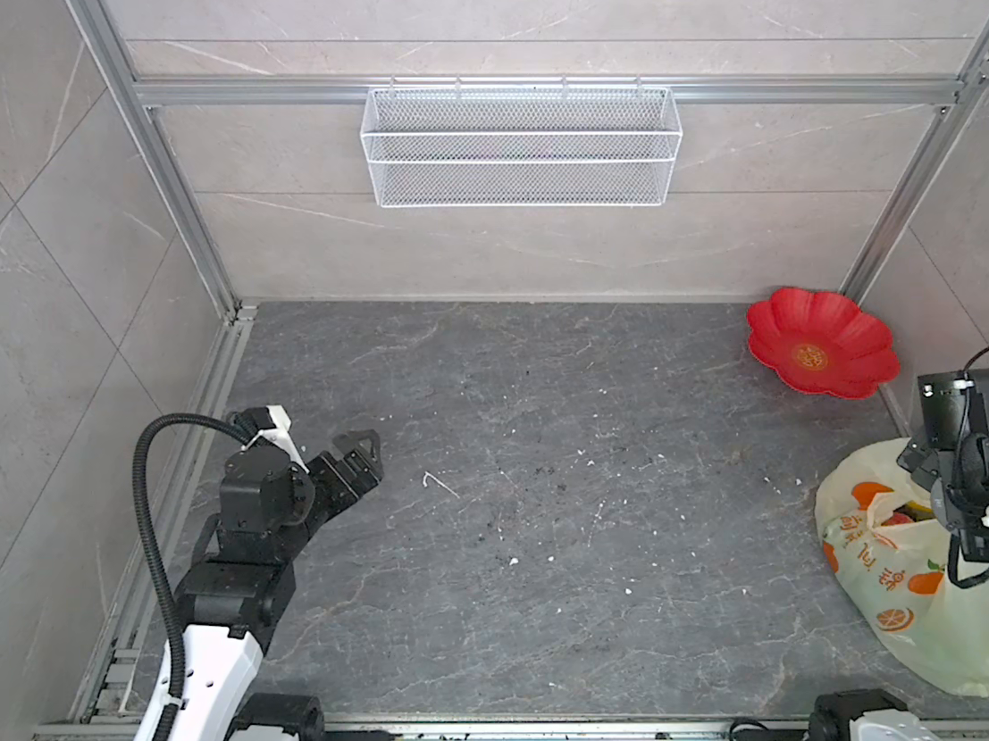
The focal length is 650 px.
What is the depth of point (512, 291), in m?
1.26
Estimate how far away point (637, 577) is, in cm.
89.6
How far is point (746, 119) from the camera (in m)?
0.99
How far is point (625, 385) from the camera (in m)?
1.11
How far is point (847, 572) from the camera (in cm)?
85.1
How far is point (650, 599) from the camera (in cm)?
88.0
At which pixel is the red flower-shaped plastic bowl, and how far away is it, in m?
(817, 342), 1.168 m
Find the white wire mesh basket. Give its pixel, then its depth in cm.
(560, 154), 95.7 cm
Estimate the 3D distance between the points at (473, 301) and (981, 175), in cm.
82.0
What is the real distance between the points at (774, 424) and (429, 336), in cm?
60.8
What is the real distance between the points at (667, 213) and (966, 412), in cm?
71.0
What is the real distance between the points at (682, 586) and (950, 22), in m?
0.85
